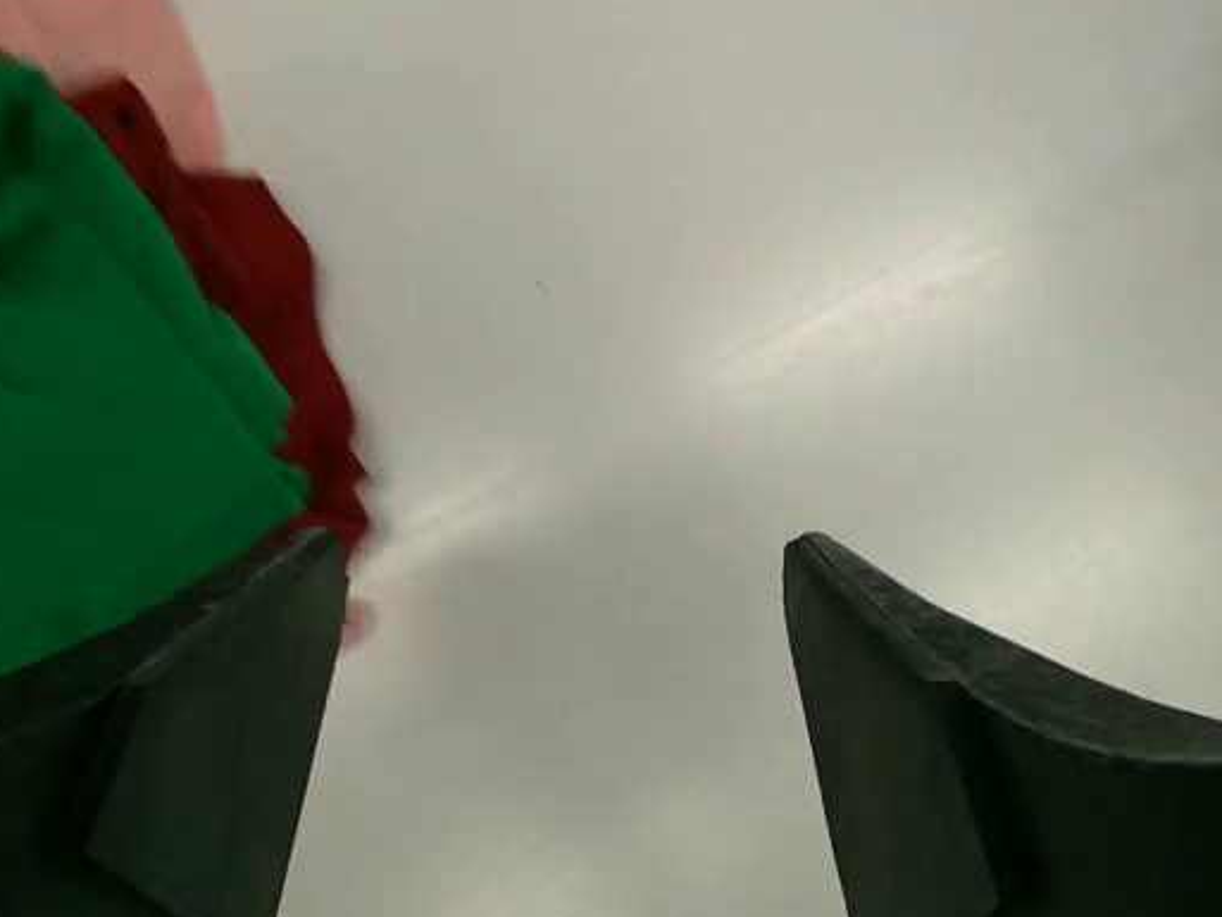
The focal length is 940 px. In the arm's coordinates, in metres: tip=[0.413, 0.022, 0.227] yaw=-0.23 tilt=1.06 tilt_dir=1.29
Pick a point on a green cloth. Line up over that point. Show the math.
Green cloth: at (55, 427)
Going straight down, the gripper lands at: (533, 580)
Error right in the image ≈ -0.145 m
Error up in the image ≈ 0.044 m
Image right, in the arm's axes = (cos(yaw), sin(yaw)) = (cos(-0.23), sin(-0.23)) = (0.974, -0.228)
Image up, in the arm's axes = (-sin(yaw), cos(yaw)) = (0.228, 0.974)
Move = error right × image right + error up × image up = -0.145 × (0.974, -0.228) + 0.044 × (0.228, 0.974) = (-0.131, 0.076) m
New position = tip + move = (0.413, 0.022) + (-0.131, 0.076) = (0.282, 0.098) m
Length of the move = √((-0.131)² + 0.076²) = 0.151 m
Lined up to begin with (within 0.02 m)? 0.151 ≥ 0.02, so no
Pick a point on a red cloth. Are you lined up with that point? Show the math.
Red cloth: at (246, 253)
Going straight down, the gripper lands at: (533, 580)
Error right in the image ≈ -0.105 m
Error up in the image ≈ 0.117 m
Image right, in the arm's axes = (cos(yaw), sin(yaw)) = (cos(-0.23), sin(-0.23)) = (0.974, -0.228)
Image up, in the arm's axes = (-sin(yaw), cos(yaw)) = (0.228, 0.974)
Move = error right × image right + error up × image up = -0.105 × (0.974, -0.228) + 0.117 × (0.228, 0.974) = (-0.076, 0.138) m
New position = tip + move = (0.413, 0.022) + (-0.076, 0.138) = (0.337, 0.160) m
Length of the move = √((-0.076)² + 0.138²) = 0.158 m
Lined up (within 0.02 m)? 0.158 ≥ 0.02, so no
